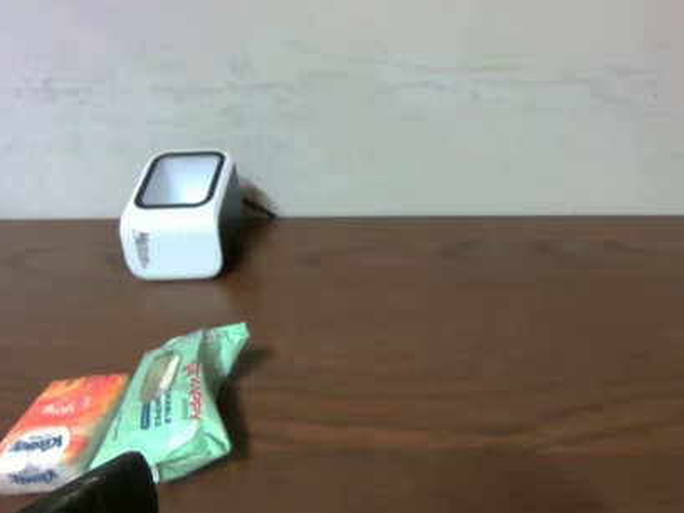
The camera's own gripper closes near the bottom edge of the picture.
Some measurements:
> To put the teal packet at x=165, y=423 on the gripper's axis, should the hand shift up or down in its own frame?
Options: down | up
down
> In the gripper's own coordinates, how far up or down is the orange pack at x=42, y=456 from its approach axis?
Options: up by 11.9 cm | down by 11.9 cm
down by 11.9 cm
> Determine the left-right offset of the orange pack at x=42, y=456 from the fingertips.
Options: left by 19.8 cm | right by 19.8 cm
left by 19.8 cm
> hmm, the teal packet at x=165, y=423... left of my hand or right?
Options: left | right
left
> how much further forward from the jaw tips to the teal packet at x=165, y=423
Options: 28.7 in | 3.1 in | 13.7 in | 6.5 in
6.5 in
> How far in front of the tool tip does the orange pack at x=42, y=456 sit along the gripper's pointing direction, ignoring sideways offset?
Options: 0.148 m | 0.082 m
0.148 m
